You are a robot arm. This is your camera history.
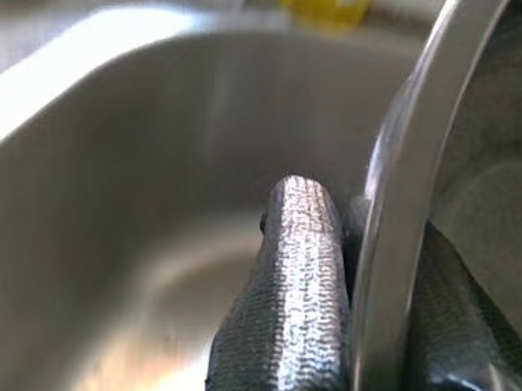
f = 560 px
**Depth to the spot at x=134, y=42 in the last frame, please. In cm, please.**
34.3 cm

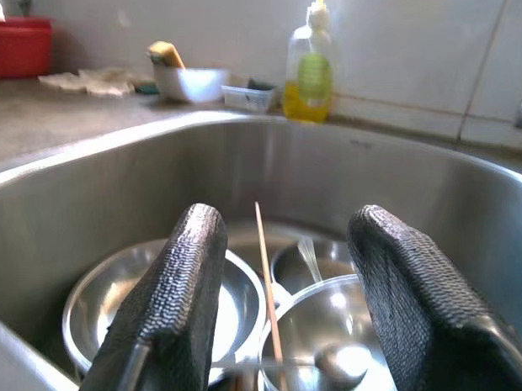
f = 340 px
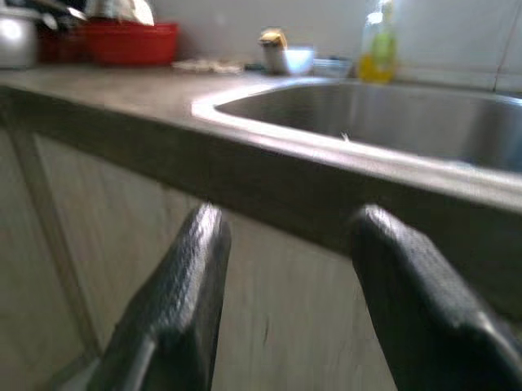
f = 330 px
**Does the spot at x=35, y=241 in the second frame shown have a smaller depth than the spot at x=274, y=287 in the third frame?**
yes

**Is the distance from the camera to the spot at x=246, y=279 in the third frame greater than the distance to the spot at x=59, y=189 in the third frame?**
no

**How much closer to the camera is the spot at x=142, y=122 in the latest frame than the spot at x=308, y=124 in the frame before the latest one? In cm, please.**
13.8 cm

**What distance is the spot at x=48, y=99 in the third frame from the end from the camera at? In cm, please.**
28.9 cm

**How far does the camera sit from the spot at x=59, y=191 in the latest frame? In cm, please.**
66.3 cm

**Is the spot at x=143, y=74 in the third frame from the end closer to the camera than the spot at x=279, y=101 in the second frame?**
yes

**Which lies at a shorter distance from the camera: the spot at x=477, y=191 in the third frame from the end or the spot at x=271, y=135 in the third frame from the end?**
the spot at x=477, y=191 in the third frame from the end

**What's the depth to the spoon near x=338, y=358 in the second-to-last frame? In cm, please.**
28.5 cm

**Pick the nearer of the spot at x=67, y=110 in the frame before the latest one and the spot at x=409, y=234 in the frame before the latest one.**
the spot at x=409, y=234 in the frame before the latest one

